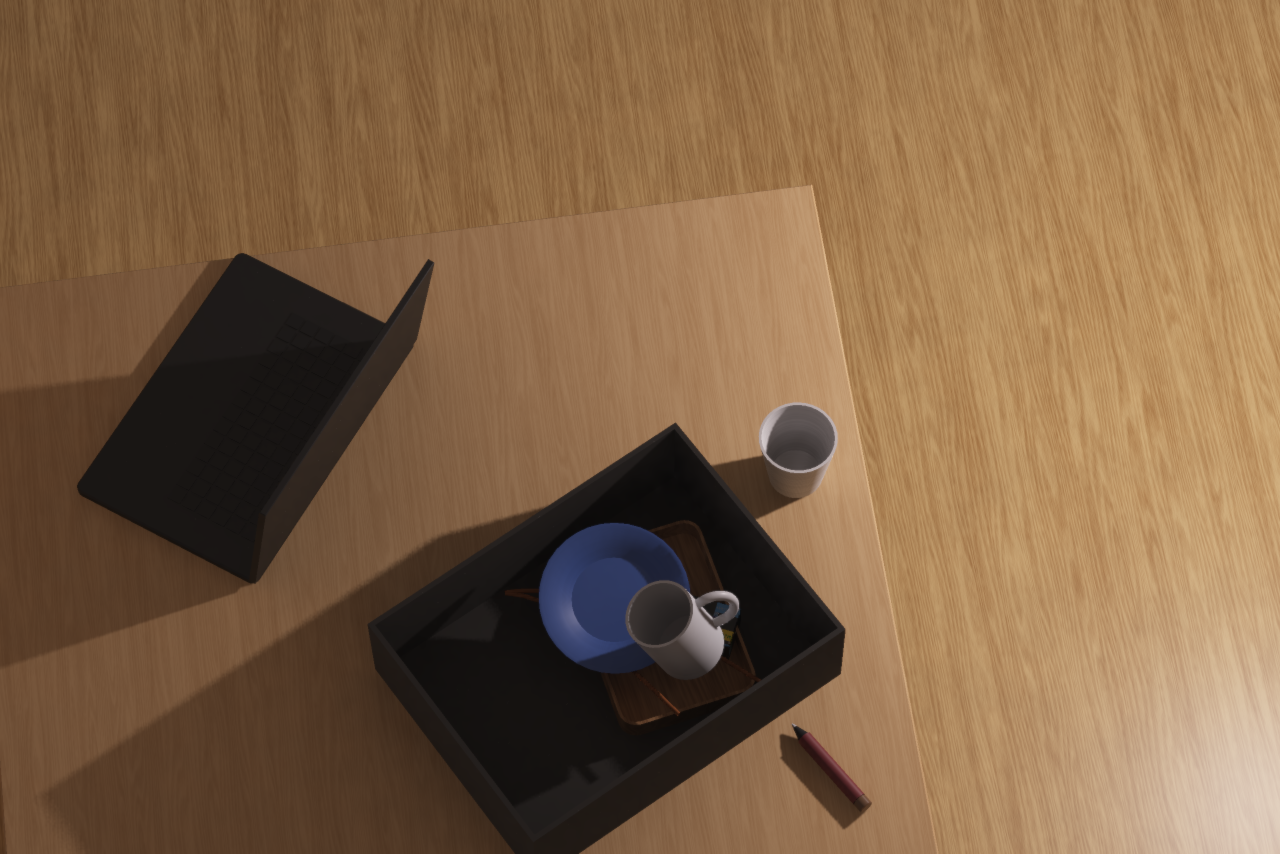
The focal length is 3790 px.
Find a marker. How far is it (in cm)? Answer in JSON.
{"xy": [832, 769], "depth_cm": 399.7}
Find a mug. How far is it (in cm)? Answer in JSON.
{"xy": [678, 627], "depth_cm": 400.8}
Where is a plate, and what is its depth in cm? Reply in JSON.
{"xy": [603, 593], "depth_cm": 403.0}
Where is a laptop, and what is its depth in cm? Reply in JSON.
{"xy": [250, 414], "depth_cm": 419.4}
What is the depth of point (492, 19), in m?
5.201
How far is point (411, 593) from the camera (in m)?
4.108
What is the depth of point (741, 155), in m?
5.102
